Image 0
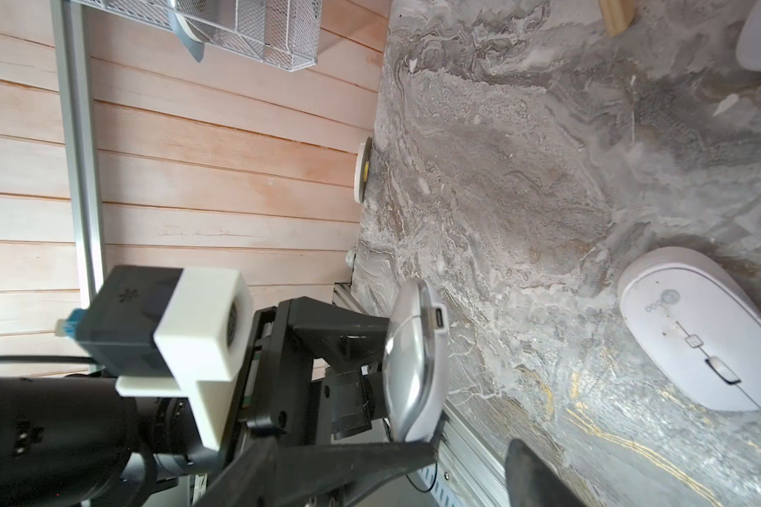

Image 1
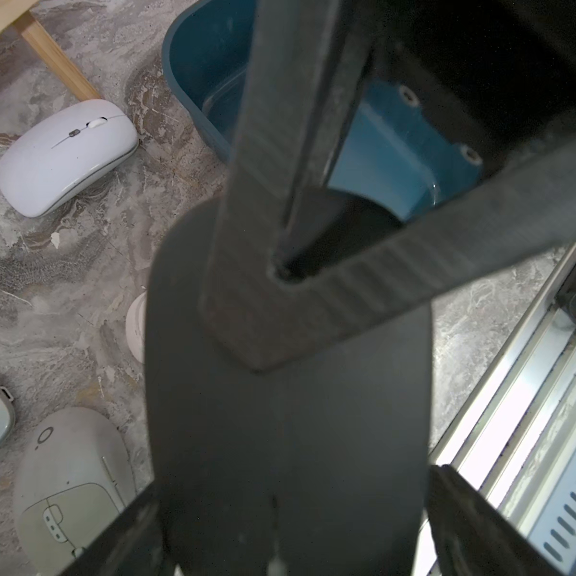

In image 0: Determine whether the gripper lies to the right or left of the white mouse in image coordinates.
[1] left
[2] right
1

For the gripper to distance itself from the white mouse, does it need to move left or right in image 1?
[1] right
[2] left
1

